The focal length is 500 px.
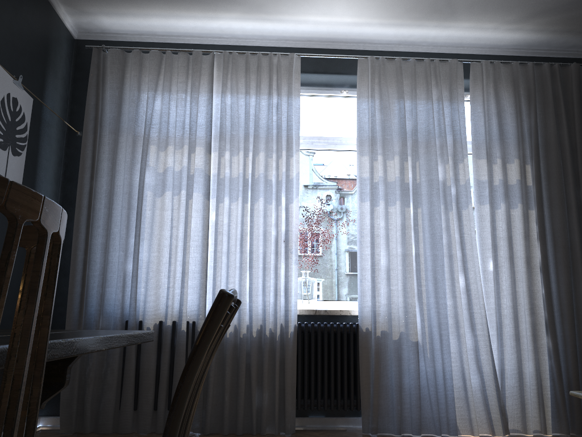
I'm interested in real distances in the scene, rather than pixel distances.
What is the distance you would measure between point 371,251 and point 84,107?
97.3 inches

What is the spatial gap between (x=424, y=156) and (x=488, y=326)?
1329mm

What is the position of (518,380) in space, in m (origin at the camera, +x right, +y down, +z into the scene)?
(1.60, 1.08, 3.54)

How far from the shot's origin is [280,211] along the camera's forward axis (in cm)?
363

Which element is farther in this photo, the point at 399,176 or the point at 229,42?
the point at 229,42

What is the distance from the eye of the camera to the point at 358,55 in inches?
154

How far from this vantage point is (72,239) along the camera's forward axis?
12.3 feet

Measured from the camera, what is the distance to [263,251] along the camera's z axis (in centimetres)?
362

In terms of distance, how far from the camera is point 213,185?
368 cm

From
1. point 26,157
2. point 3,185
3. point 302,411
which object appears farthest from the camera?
point 302,411

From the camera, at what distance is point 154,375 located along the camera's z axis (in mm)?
3442

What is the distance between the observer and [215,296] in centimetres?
350

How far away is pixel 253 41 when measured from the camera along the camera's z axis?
409 centimetres

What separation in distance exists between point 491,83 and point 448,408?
8.10ft

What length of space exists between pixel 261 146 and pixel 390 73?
3.86 ft

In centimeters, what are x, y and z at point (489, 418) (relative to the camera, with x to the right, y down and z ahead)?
(134, 130, 341)

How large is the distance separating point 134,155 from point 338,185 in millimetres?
1610

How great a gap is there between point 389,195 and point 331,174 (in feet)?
2.07

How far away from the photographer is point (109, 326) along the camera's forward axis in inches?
138

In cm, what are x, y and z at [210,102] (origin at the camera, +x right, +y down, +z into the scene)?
(-61, -93, 379)

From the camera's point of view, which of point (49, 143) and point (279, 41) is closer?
point (49, 143)

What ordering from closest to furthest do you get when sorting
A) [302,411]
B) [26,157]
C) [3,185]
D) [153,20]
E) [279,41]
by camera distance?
1. [3,185]
2. [26,157]
3. [302,411]
4. [153,20]
5. [279,41]

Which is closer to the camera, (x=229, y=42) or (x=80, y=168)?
(x=80, y=168)
